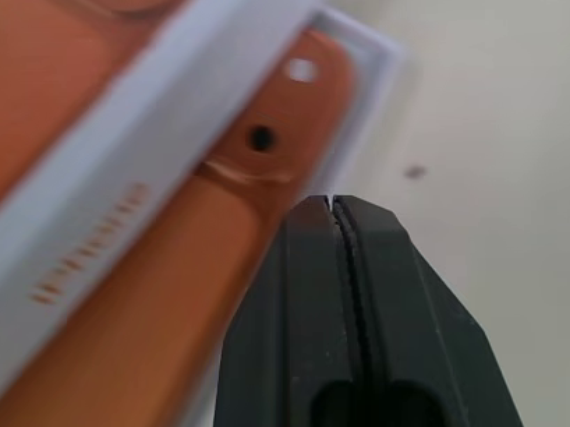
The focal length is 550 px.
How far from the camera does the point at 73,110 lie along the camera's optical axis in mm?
98

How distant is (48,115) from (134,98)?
0.017 metres

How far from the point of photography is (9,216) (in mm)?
92

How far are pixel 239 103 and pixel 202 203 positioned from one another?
24 millimetres

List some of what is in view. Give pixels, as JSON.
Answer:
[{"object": "white box", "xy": [370, 55]}]

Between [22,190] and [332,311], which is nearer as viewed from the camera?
[332,311]

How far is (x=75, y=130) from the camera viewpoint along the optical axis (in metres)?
0.096

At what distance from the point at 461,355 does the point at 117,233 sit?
70mm

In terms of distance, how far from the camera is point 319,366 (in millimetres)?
59

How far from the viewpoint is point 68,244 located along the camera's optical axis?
3.85 inches

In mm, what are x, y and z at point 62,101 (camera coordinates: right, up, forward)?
(-41, 21, 99)

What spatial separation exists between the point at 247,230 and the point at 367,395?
2.28 inches

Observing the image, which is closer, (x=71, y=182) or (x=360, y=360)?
(x=360, y=360)

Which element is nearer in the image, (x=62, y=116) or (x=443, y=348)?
(x=443, y=348)

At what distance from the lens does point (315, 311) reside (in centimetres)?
6.4

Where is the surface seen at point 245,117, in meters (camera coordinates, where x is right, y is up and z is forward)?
(-0.009, 0.022, 0.123)

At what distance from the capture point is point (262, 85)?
12.5 cm

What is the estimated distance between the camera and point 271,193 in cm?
11.7
